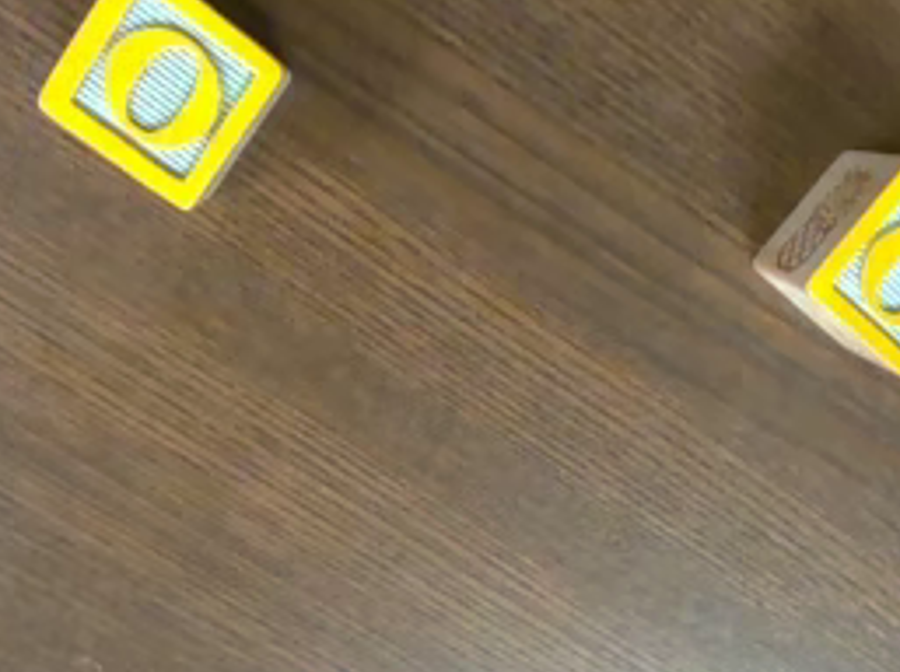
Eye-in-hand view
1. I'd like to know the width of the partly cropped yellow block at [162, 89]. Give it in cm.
3.1
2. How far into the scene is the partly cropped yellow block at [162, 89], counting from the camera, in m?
0.189
